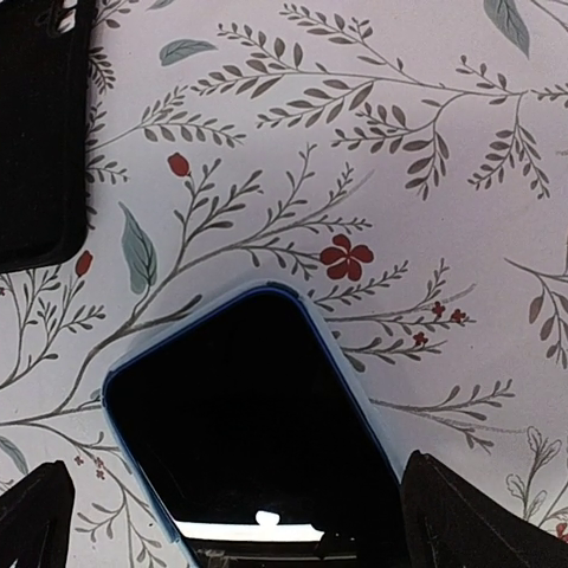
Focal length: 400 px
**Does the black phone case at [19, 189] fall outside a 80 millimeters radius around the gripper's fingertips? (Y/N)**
Y

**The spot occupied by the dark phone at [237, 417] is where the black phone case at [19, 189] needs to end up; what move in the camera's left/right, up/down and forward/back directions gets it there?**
right by 90 millimeters, then down by 76 millimeters, then back by 40 millimeters

